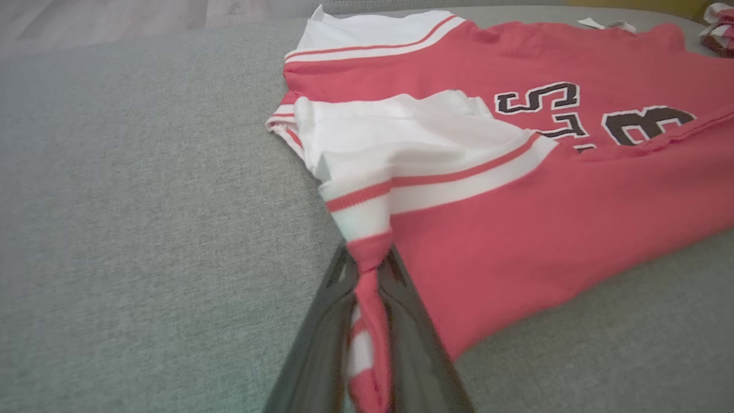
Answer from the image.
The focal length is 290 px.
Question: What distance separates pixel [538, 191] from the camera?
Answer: 144 mm

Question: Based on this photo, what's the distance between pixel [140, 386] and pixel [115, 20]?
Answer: 1600 mm

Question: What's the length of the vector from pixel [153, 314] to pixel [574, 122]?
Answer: 265 mm

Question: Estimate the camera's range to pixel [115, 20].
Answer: 1126 mm

